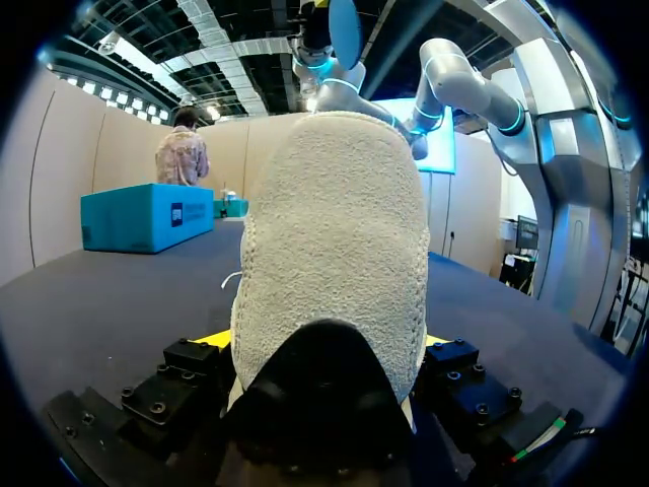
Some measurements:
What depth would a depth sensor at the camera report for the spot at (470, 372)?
Roughly 0.06m.
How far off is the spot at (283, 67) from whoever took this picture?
Roughly 3.43m from the viewpoint.
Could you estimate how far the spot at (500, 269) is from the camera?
Depth: 2.06m.
